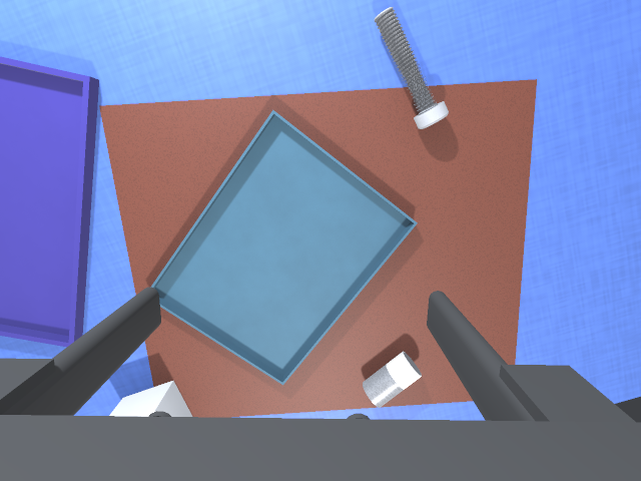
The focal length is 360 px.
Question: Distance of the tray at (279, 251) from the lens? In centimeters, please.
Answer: 39

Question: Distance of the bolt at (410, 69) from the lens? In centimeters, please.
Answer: 33

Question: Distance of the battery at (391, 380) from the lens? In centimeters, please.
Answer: 40

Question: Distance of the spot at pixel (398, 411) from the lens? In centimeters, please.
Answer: 45

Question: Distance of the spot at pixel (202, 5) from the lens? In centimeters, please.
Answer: 34

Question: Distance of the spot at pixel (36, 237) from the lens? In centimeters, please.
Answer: 38

